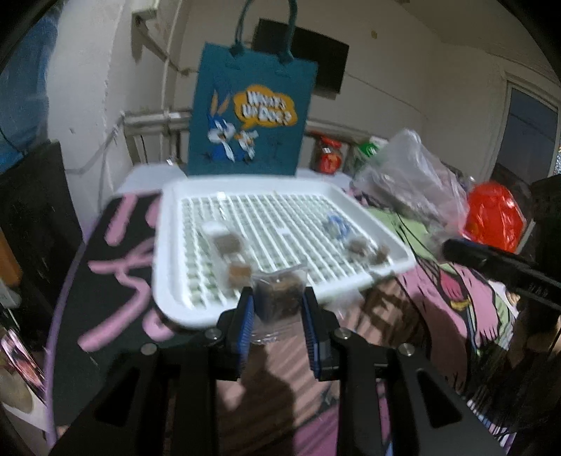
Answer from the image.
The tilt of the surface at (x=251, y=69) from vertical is 4 deg.
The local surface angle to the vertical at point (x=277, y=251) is 89 deg.
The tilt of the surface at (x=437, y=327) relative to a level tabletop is 0 deg.
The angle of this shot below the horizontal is 33 deg.
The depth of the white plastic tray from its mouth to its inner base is 0.027 m.
